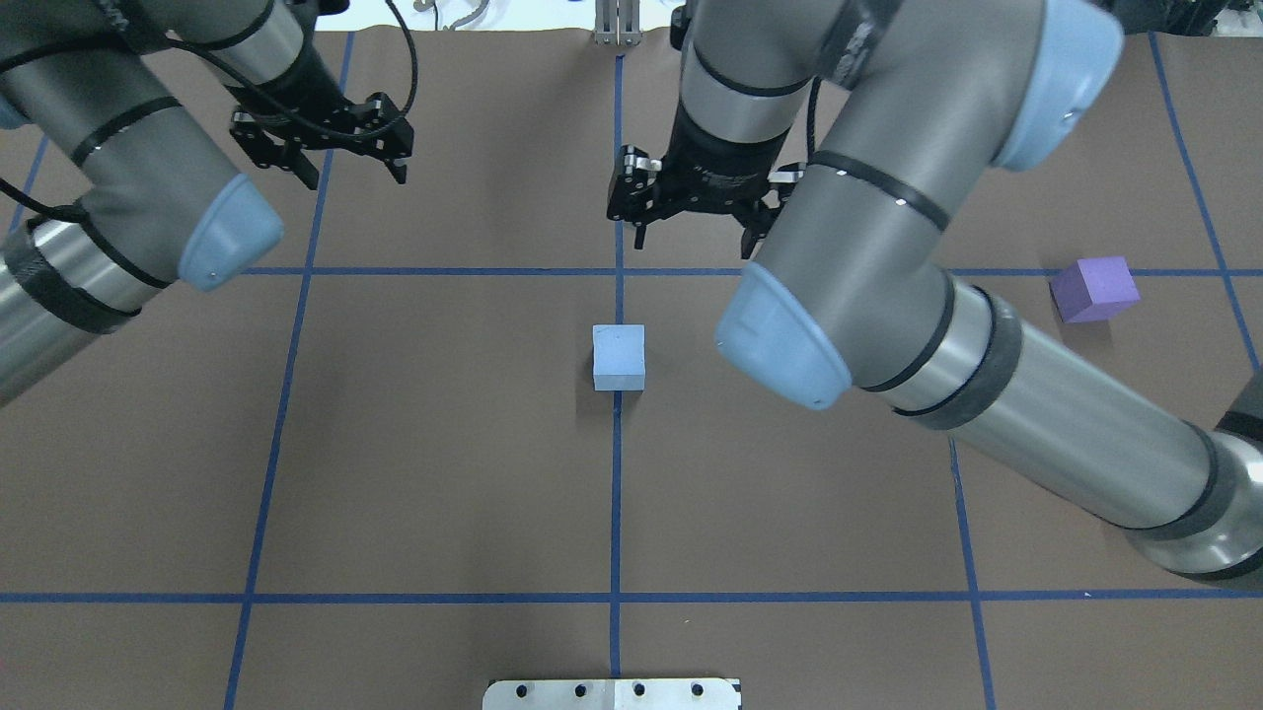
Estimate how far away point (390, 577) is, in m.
0.76
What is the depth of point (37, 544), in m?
0.76
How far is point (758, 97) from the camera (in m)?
0.38
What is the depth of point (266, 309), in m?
0.87
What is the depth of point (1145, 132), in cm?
98.6
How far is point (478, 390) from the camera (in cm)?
84.3
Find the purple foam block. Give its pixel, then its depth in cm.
(1090, 288), 83.3 cm
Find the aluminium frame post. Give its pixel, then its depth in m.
(617, 22), 0.992 m
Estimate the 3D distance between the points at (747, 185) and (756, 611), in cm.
49.6
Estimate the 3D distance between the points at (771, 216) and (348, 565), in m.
0.59
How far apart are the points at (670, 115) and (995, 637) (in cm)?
76.9
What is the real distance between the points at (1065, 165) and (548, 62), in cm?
75.3
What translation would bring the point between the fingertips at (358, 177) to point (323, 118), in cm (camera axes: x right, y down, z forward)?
1.9, -1.8, -12.1
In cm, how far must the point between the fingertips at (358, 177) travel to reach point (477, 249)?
22.9
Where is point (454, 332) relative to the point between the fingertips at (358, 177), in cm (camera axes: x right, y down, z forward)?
5.1, 15.0, 17.3
